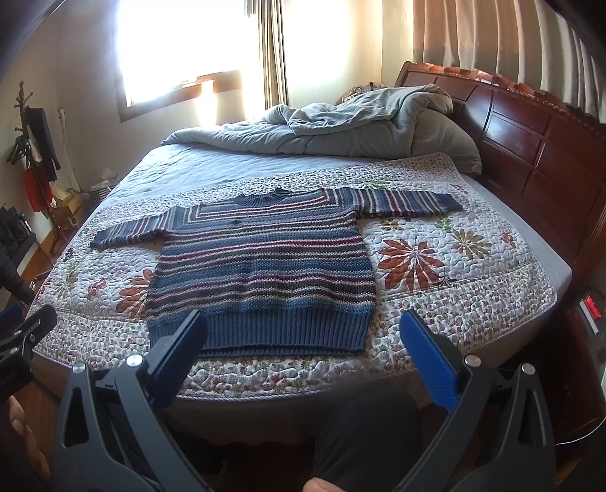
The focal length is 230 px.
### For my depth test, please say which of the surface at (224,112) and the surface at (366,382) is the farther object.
The surface at (224,112)

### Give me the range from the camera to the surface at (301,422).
32.6 centimeters

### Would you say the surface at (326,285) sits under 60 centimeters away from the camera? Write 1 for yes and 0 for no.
1

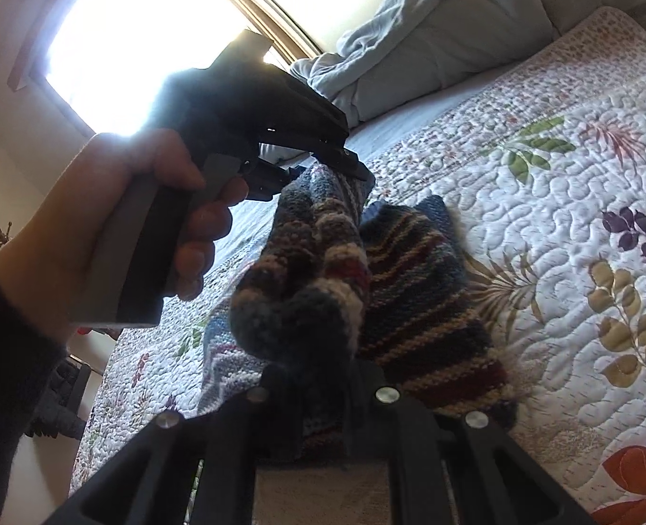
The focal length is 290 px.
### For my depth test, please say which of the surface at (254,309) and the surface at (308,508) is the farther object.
The surface at (308,508)

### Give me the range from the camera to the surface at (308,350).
8.4 centimeters

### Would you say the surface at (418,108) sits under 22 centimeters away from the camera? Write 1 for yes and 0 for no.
0

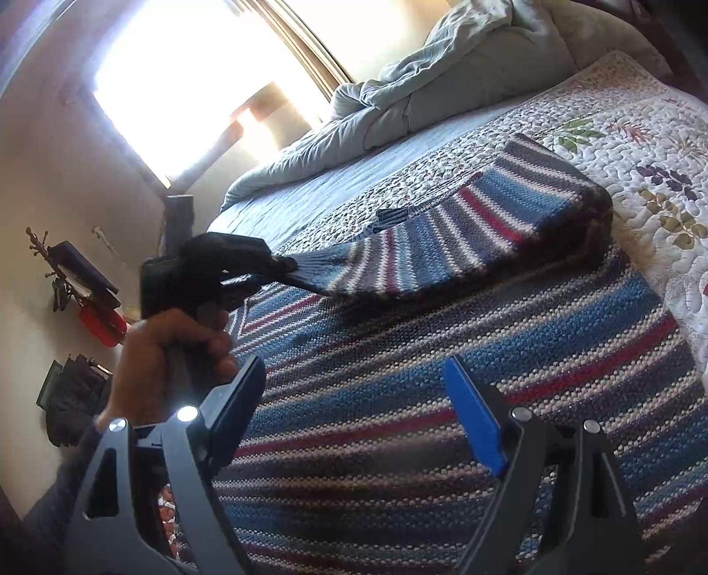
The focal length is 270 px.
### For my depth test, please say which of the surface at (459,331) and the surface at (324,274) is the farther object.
The surface at (324,274)

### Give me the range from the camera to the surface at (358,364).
22.7 centimeters

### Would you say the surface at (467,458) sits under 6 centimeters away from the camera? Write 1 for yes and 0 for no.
0

